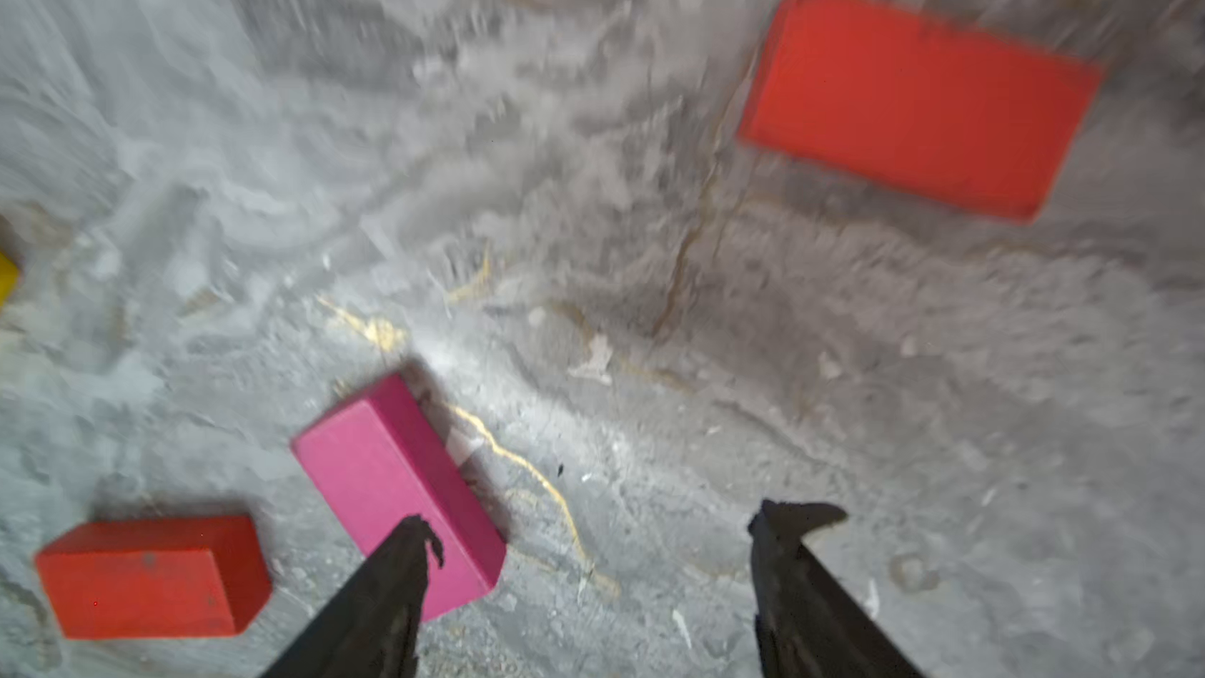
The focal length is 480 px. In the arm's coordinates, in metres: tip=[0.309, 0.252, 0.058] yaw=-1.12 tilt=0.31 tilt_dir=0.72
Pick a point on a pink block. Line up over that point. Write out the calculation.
Pink block: pixel (379, 466)
Where the gripper would land: (608, 445)
Offset right in the image ≈ -0.058 m
Offset up in the image ≈ 0.000 m
Image right, in the arm's axes = (cos(yaw), sin(yaw)) = (cos(-1.12), sin(-1.12)) = (0.436, -0.900)
Image up, in the arm's axes = (-sin(yaw), cos(yaw)) = (0.900, 0.436)
Move = offset right × image right + offset up × image up = -0.058 × (0.436, -0.900) + 0.000 × (0.900, 0.436) = (-0.025, 0.052) m
New position = tip + move = (0.309, 0.252) + (-0.025, 0.052) = (0.284, 0.304) m
Distance to move = √((-0.025)² + 0.052²) = 0.058 m
Lined up before the move (within 0.02 m)? 0.058 ≥ 0.02, so no
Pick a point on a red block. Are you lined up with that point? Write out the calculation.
Red block: pixel (151, 576)
Where the gripper would land: (608, 445)
Offset right in the image ≈ -0.131 m
Offset up in the image ≈ -0.038 m
Image right, in the arm's axes = (cos(yaw), sin(yaw)) = (cos(-1.12), sin(-1.12)) = (0.436, -0.900)
Image up, in the arm's axes = (-sin(yaw), cos(yaw)) = (0.900, 0.436)
Move = offset right × image right + offset up × image up = -0.131 × (0.436, -0.900) + (-0.038) × (0.900, 0.436) = (-0.091, 0.101) m
New position = tip + move = (0.309, 0.252) + (-0.091, 0.101) = (0.218, 0.353) m
Distance to move = √((-0.091)² + 0.101²) = 0.136 m
Lined up (within 0.02 m)? 0.136 ≥ 0.02, so no
